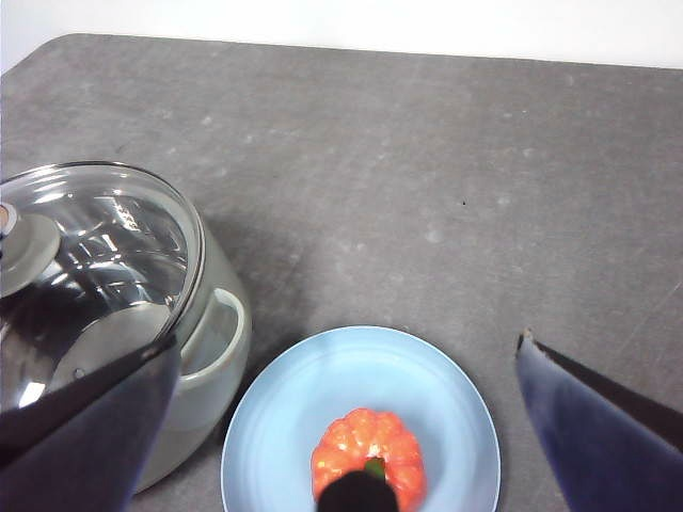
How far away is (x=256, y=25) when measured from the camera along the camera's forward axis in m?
0.763

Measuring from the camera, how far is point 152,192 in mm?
388

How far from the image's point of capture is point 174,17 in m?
0.800

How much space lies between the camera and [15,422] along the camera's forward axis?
81mm

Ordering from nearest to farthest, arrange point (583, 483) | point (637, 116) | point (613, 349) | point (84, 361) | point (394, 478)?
1. point (583, 483)
2. point (394, 478)
3. point (613, 349)
4. point (84, 361)
5. point (637, 116)

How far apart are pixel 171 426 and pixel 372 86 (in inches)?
20.15

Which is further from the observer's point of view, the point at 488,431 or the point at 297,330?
the point at 297,330

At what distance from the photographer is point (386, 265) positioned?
0.476 metres

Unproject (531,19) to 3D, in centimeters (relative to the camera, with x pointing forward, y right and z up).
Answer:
(62.9, 23.7, 30.6)

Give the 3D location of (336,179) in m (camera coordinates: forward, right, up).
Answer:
(0.561, -0.016, 0.088)

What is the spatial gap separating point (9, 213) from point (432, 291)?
33.1 centimetres

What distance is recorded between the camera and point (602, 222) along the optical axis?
476 millimetres

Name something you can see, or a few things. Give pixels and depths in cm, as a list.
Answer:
- plate (321, 405): 39.4 cm

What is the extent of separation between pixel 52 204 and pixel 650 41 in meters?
0.694

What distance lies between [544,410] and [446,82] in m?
0.608

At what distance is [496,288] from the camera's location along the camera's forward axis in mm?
444

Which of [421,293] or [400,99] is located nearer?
[421,293]

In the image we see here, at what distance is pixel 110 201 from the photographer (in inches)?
15.86
